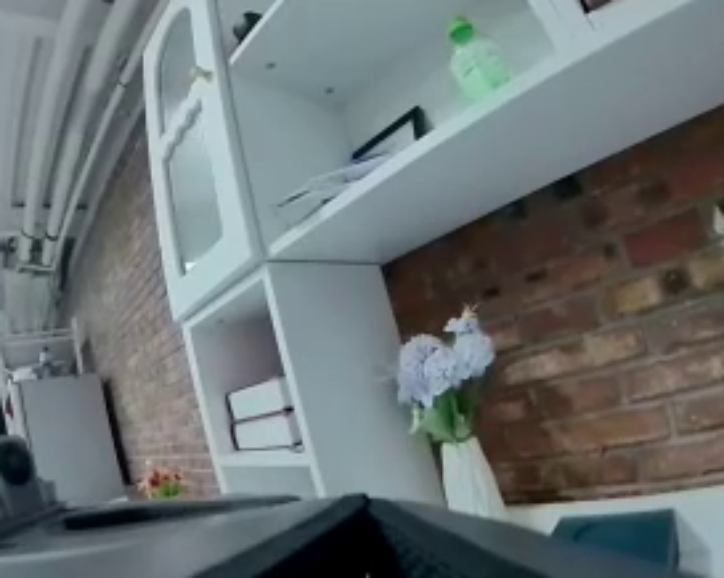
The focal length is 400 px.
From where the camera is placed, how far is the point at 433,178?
1.294ft

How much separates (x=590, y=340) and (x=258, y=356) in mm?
573

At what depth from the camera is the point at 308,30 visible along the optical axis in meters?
0.538

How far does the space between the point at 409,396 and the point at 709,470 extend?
1.404 ft

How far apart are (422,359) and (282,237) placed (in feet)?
0.799

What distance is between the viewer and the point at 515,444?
599mm

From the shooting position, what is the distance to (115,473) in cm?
207.7

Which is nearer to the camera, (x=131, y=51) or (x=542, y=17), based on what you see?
(x=542, y=17)

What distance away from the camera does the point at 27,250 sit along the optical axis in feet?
8.046

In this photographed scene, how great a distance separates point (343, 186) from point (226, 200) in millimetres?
189

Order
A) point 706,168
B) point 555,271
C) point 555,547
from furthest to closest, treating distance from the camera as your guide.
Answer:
point 555,271 → point 706,168 → point 555,547

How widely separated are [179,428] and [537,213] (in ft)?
5.106

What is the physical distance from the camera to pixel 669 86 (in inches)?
11.60

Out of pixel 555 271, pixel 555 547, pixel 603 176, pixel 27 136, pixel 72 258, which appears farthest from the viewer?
pixel 72 258

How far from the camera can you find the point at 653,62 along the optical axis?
0.845 ft

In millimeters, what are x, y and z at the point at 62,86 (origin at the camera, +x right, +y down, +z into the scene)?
(-1266, -868, 1378)

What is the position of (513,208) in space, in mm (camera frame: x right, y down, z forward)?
(234, -127, 593)

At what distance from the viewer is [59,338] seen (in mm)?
2614

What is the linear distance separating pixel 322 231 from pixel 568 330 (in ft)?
1.245

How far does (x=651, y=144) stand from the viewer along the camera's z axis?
45.3 cm

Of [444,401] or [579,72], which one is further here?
[444,401]

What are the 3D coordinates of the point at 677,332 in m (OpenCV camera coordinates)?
(0.414, 0.054, 0.442)

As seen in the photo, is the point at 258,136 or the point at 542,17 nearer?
the point at 542,17
